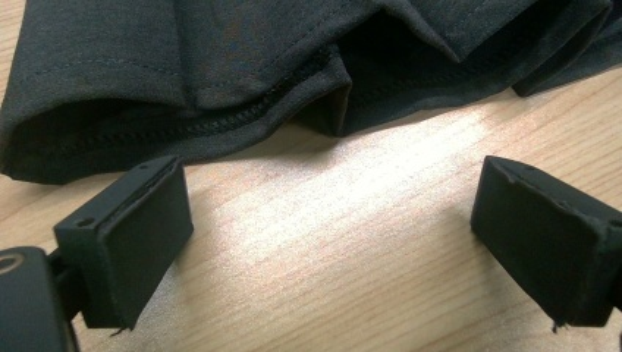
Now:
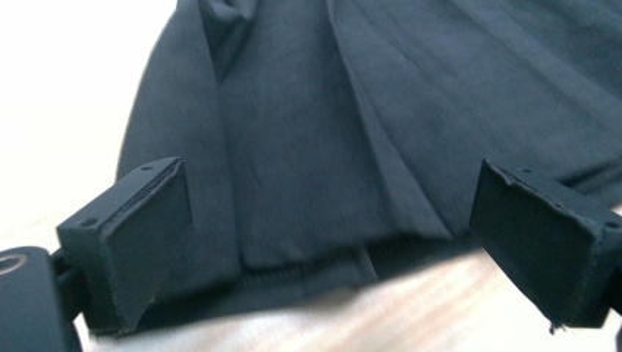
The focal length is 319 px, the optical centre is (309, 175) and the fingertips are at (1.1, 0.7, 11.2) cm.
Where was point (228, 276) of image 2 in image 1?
[177, 119]
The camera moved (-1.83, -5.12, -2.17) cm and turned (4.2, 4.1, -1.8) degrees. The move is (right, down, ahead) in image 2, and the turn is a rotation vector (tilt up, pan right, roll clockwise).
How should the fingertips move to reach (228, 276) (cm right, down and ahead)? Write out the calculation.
Match in image 1: (177, 119)
Lens distortion: small
With the camera's turn undone = (177, 119) rotated by (-4.2, -4.1, 1.8) degrees = (153, 137)
Shift in y = 137 - 276 = -139 px
Pixels from centre = 137 - 175 = -38 px
Depth = (focal length * move down - pixels from centre * move ahead) / shift = (319 * (-5.12) - (-38) * (-2.17)) / (-139) = (-1633.28 - 82.46) / (-139) = -1715.74 / (-139) = 12.3 cm
Right of the camera = (x - centre x) * depth / focal length = (228 - 309) * 12.3 / 319 = -3.1 cm
Down from the camera = (y - centre y) * depth / focal length = (276 - 175) * 12.3 / 319 = 3.9 cm
Offset = (right, down, depth) - fingertips = (-3.1, 3.9, 12.3) - (1.1, 0.7, 11.2) = (-4.2, 3.2, 1.1) cm
Between the fingers? no
